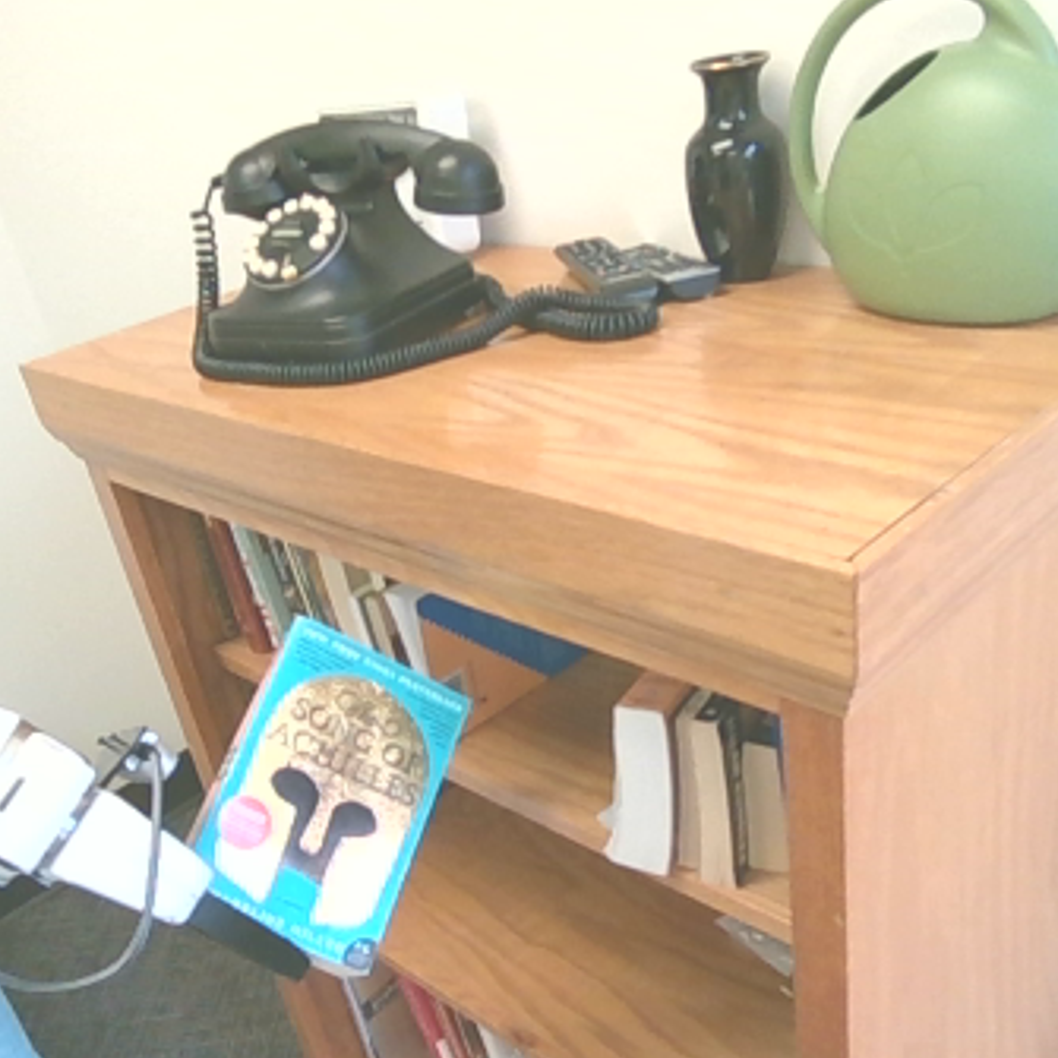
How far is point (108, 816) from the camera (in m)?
0.654
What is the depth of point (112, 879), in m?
0.648
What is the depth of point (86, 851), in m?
0.648
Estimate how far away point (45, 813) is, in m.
0.645
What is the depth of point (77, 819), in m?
0.657
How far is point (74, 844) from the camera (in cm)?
64.9
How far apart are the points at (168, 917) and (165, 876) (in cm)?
2.3
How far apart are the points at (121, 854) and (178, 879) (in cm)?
3.2
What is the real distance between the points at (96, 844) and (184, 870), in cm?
4.7
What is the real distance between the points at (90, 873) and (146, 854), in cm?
3.0
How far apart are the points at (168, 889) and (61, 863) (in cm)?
5.6
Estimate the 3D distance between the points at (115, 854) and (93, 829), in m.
0.018
